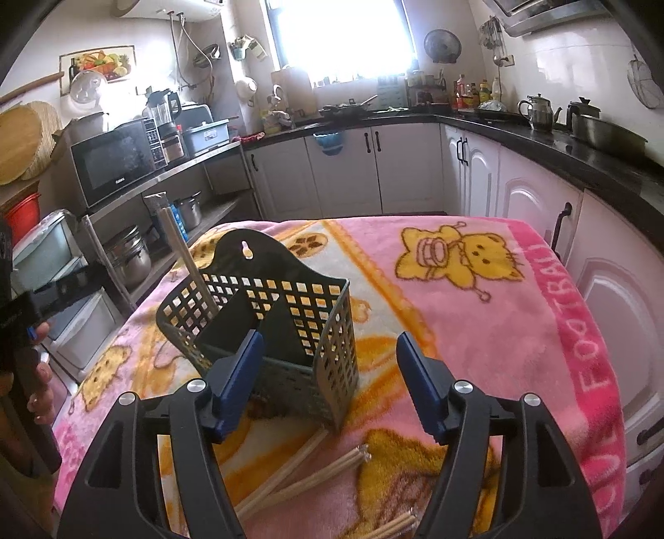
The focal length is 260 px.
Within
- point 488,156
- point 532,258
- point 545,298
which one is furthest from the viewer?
point 488,156

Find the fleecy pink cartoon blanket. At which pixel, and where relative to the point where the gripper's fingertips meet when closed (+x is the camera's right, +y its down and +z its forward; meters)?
(477, 315), offset (0.181, 0.016, 0.143)

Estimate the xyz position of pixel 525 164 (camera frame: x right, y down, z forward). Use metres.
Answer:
(0.467, -0.258, 0.432)

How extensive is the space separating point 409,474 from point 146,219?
5.183 feet

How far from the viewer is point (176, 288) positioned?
0.748 feet

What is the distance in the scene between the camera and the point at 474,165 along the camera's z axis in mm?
812

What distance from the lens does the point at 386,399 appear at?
219 millimetres

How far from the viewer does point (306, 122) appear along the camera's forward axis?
5.740 feet

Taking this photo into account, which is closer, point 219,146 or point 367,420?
point 367,420

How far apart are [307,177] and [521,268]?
1.466 metres

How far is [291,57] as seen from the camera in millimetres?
1556

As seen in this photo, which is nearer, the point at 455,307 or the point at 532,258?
the point at 455,307

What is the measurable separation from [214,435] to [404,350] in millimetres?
83

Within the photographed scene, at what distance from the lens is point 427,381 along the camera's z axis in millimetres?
80

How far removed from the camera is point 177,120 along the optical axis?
1118 millimetres

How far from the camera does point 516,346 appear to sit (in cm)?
22.1

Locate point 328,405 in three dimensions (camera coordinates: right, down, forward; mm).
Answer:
(-1, 99, 173)

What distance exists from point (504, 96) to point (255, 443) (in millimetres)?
1928
